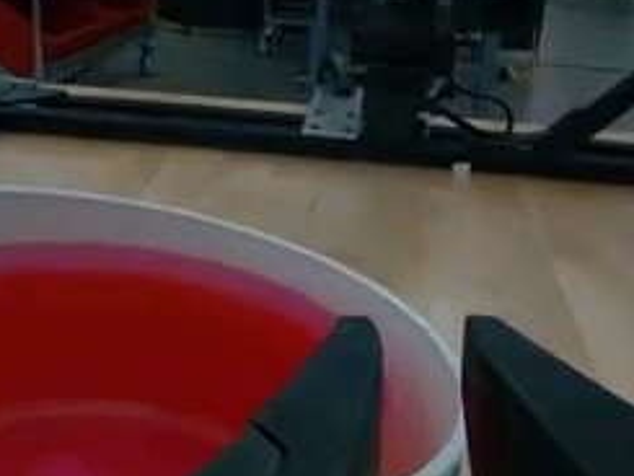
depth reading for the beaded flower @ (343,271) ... no beaded flower visible
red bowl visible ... yes
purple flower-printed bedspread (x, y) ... not found
